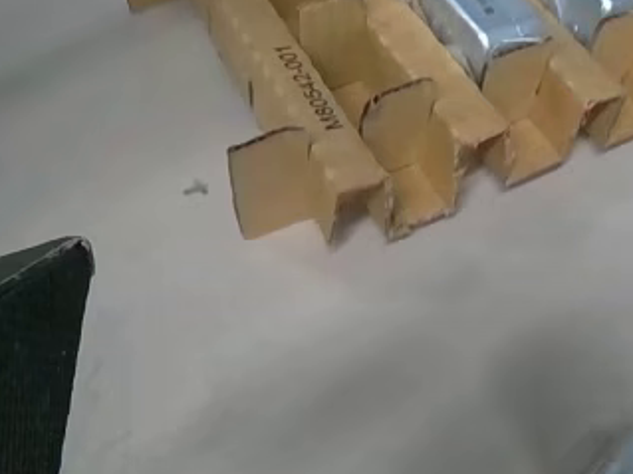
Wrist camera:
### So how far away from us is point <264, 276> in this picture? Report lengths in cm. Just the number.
26

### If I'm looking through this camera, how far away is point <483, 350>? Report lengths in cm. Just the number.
24

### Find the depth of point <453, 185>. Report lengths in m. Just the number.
0.25

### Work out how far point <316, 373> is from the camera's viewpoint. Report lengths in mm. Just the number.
237

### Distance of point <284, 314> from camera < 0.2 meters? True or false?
false

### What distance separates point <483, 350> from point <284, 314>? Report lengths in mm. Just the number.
62

